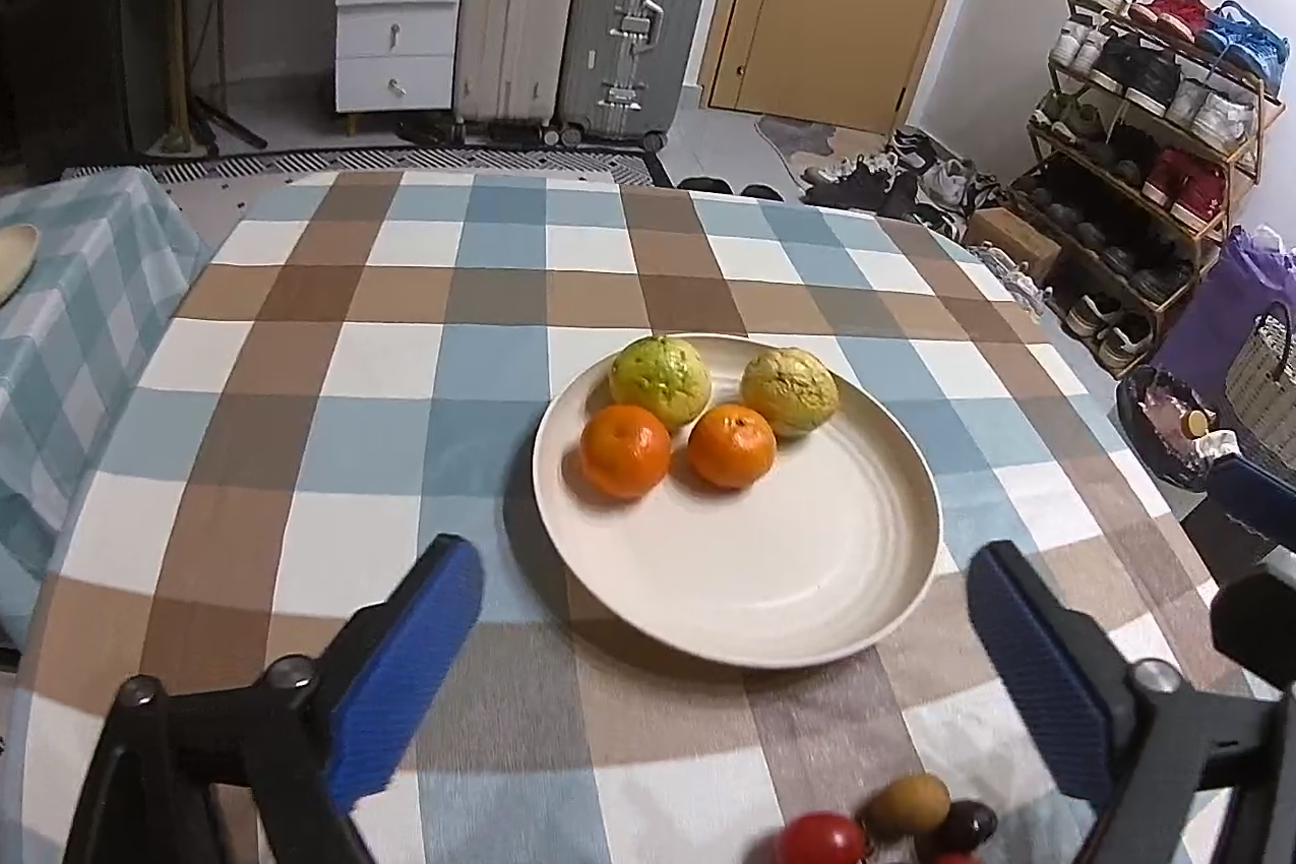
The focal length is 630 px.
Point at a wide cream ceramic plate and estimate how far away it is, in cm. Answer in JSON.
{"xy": [799, 570], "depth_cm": 27.9}
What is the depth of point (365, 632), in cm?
7.4
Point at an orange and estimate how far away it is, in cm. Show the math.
Position in the image: (731, 441)
Opposite edges: (702, 477), (761, 417)
Size in pixels = √((761 − 702)² + (477 − 417)²) = 84 px
True size ≈ 4.0 cm
Distance = focal length × true size ÷ size in pixels = 630 × 4.0 ÷ 84 = 30.0 cm
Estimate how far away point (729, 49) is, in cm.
218.5
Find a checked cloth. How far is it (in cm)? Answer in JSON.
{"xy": [347, 386], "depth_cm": 29.7}
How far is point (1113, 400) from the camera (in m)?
1.377
